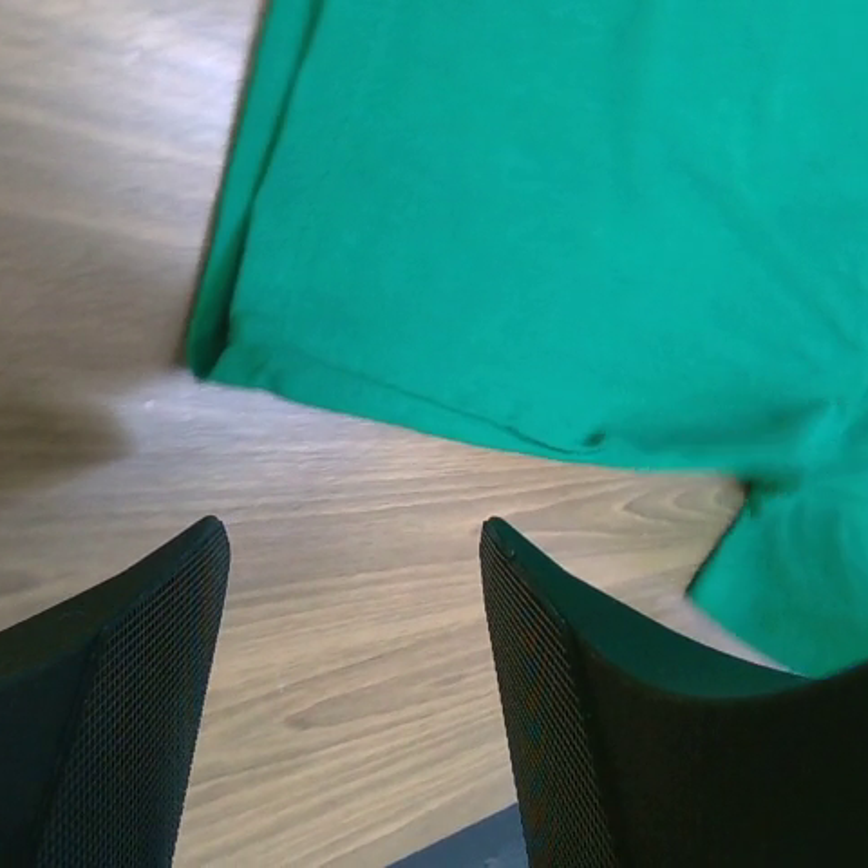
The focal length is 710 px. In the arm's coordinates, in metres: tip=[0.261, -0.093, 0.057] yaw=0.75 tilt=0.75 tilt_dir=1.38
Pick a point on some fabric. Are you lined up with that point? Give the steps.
Fabric: pixel (581, 230)
Going straight down, the gripper lands at: (248, 442)
Offset right in the picture ~ 0.120 m
Offset up in the picture ~ 0.040 m
Picture right, in the arm's axes = (cos(yaw), sin(yaw)) = (cos(0.75), sin(0.75)) = (0.732, 0.682)
Picture up, in the arm's axes = (-sin(yaw), cos(yaw)) = (-0.682, 0.732)
Move = offset right * picture right + offset up * picture up = 0.120 * (0.732, 0.682) + 0.040 * (-0.682, 0.732) = (0.061, 0.111) m
New position = tip + move = (0.261, -0.093) + (0.061, 0.111) = (0.322, 0.018) m
Length of the move = sqrt(0.061**2 + 0.111**2) = 0.127 m
Lined up (within 0.02 m)? 0.127 >= 0.02, so no
